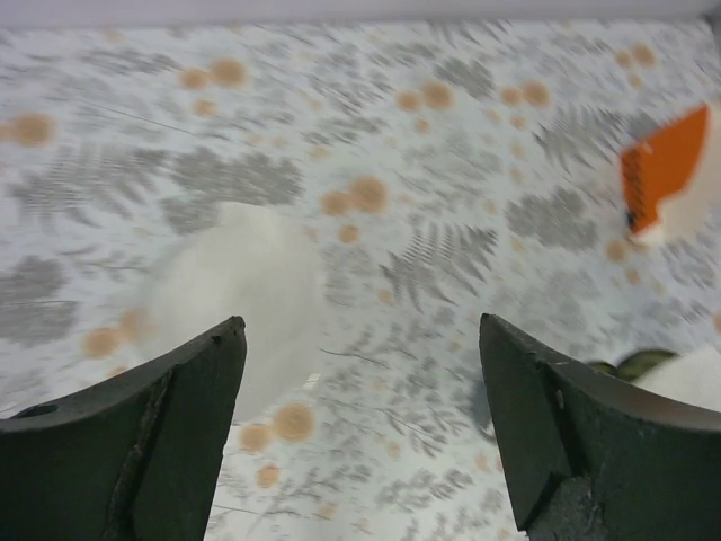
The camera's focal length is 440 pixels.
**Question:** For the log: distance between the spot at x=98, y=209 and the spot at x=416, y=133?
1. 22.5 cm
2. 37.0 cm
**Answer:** 2. 37.0 cm

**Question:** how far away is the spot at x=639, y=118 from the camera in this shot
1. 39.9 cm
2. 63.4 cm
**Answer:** 2. 63.4 cm

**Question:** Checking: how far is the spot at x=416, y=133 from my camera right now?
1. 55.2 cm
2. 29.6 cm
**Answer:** 1. 55.2 cm

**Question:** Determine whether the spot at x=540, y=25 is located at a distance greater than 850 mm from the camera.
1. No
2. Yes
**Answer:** 1. No

